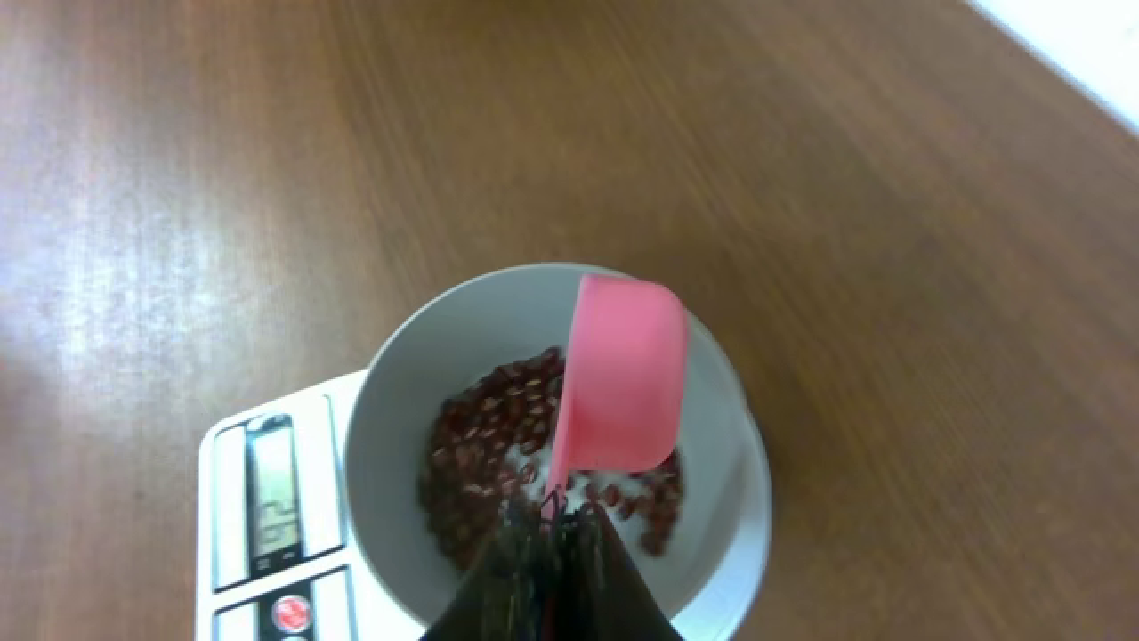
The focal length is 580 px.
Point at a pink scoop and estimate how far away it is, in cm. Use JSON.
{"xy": [623, 389], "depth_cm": 10.9}
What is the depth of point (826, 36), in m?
0.385
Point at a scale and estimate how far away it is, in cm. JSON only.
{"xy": [287, 584], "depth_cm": 21.6}
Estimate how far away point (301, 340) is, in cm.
29.0
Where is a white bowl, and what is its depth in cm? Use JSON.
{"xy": [500, 317], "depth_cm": 21.2}
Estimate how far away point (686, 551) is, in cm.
17.9
